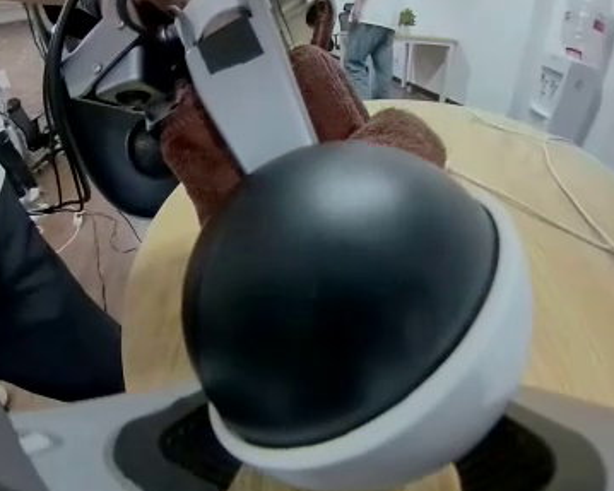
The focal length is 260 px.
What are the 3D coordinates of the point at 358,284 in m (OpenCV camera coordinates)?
(0.010, 0.008, 0.050)

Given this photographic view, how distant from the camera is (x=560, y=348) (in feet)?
0.312

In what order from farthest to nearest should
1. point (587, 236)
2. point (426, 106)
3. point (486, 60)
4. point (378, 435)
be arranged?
point (486, 60)
point (426, 106)
point (587, 236)
point (378, 435)

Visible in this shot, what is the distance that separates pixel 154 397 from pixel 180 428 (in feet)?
0.047

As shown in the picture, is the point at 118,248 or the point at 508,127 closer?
the point at 508,127

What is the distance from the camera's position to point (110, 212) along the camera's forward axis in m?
1.758

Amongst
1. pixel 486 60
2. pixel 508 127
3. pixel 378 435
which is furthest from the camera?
pixel 486 60

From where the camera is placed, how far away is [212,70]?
7.1cm

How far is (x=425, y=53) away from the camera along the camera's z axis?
2144 mm

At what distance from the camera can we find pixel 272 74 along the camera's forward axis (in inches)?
2.71

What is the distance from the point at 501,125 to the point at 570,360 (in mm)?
351

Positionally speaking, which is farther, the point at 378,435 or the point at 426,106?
the point at 426,106

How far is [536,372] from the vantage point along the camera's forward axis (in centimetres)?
9.1

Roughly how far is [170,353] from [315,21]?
0.636 ft

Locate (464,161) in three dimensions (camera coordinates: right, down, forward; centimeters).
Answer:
(16.1, -8.9, 23.2)

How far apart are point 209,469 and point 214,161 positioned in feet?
0.369

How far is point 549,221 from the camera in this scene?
156 millimetres

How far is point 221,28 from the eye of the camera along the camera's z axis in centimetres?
6.7

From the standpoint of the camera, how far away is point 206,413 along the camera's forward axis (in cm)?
8.0

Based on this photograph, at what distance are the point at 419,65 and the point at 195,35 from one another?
3156 millimetres

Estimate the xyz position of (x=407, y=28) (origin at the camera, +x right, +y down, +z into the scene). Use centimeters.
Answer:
(97.5, -230.3, 212.5)

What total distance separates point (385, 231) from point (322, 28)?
0.117 metres

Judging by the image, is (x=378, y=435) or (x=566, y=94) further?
(x=566, y=94)
